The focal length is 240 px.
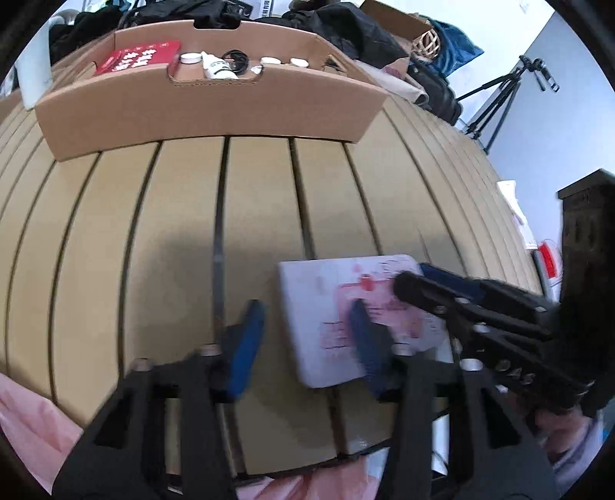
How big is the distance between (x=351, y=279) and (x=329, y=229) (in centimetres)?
4.6

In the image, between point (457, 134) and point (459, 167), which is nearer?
point (459, 167)

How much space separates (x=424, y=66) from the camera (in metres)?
0.487

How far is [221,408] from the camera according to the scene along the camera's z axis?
96 millimetres

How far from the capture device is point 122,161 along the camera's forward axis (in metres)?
0.137

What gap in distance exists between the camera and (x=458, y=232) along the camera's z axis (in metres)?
0.238

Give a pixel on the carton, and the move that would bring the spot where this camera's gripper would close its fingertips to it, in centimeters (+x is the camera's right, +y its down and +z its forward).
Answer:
(215, 104), offset (-6.6, -13.9, 1.4)

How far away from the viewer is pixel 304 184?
18.3 centimetres

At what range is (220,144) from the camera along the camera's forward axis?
6.85 inches

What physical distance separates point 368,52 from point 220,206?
1.537ft

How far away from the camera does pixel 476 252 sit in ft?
0.774

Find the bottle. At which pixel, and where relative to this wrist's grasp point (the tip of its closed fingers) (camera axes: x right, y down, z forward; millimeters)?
(215, 69), offset (-95, -223, 58)

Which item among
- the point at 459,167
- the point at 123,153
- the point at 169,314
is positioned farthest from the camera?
the point at 459,167

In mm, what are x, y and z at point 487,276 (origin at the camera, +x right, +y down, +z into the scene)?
(223, 38, 225)

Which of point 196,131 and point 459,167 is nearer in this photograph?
point 196,131

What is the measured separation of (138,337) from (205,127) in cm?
15.8

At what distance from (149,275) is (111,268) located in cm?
2.8

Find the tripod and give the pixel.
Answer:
(499,100)

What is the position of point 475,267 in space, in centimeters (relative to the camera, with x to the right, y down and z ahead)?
(19.8, 2.5, 22.2)

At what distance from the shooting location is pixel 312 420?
106mm
